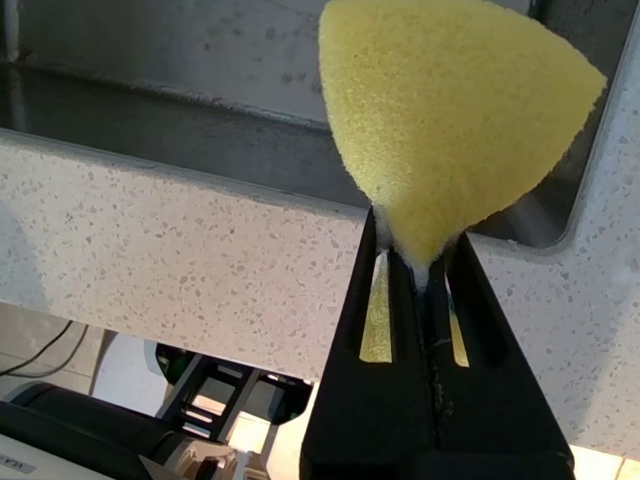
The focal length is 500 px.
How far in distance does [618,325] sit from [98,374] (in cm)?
113.8

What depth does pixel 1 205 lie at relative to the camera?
30.3cm

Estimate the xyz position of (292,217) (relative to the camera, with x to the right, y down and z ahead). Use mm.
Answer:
(-14, -12, 267)

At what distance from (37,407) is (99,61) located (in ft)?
1.070

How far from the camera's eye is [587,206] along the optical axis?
233 millimetres

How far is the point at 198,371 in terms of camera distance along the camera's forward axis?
39.42 inches

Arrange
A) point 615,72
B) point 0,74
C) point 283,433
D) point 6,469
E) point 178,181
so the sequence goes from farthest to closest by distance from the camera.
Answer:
point 283,433 > point 0,74 > point 6,469 > point 178,181 > point 615,72

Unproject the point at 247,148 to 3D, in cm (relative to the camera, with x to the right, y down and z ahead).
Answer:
(-4.9, -6.2, 34.6)

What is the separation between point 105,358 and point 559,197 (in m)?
1.107

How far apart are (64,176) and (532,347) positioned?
0.894 feet

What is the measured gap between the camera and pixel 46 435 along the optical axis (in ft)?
1.409

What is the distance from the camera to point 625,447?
0.262m

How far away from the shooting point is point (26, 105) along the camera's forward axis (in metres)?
0.368

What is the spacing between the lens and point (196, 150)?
1.066ft

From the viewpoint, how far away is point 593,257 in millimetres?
238

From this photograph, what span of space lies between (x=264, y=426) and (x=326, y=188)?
0.988 meters

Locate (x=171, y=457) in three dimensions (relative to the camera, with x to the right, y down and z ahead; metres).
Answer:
(-0.136, 0.200, 0.472)

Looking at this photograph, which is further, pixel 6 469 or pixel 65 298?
pixel 6 469

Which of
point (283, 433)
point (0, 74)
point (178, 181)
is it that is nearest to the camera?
point (178, 181)

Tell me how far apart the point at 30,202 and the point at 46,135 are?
40 mm

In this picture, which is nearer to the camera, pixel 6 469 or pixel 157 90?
pixel 6 469

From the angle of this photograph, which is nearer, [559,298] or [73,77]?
[559,298]

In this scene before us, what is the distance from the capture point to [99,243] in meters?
0.296
